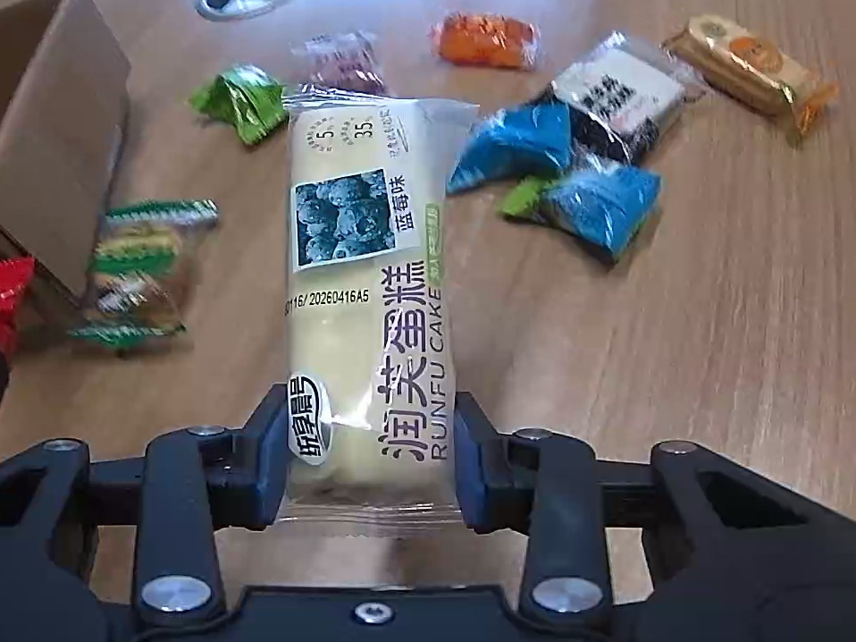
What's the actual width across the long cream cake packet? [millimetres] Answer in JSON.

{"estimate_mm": 35}

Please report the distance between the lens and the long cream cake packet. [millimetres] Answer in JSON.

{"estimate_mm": 141}

